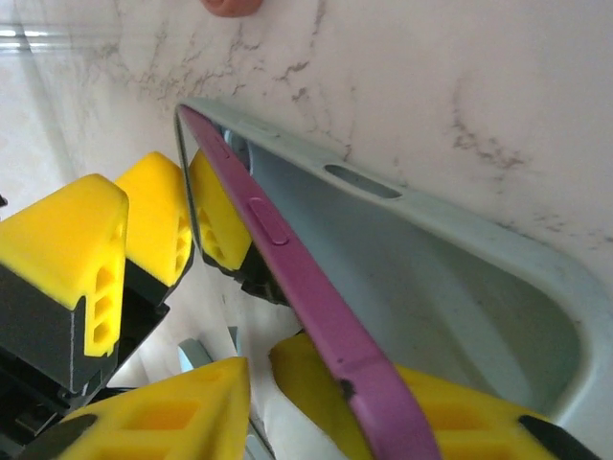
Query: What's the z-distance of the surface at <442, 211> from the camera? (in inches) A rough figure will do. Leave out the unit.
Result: 3
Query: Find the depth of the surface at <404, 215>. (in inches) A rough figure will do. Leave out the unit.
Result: 3
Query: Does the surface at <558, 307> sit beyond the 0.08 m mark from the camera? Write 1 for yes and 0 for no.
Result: 0
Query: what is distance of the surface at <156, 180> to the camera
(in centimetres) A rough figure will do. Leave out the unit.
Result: 16
